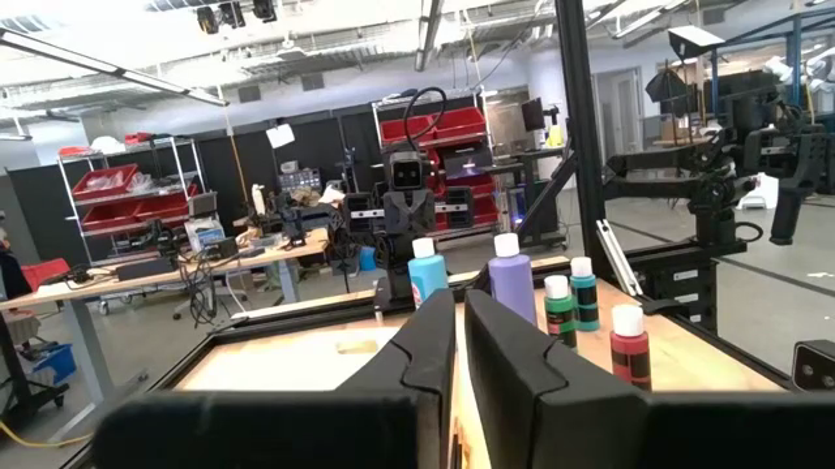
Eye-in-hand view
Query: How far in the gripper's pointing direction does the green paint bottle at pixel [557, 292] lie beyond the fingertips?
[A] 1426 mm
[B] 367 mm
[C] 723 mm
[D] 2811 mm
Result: B
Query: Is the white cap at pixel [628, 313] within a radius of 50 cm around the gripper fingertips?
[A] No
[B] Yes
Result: B
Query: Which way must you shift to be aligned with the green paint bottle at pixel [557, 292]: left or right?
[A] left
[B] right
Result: B
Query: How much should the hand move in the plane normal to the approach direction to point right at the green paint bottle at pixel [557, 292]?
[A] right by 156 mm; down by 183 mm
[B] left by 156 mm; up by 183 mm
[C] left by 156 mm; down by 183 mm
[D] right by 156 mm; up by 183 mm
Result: A
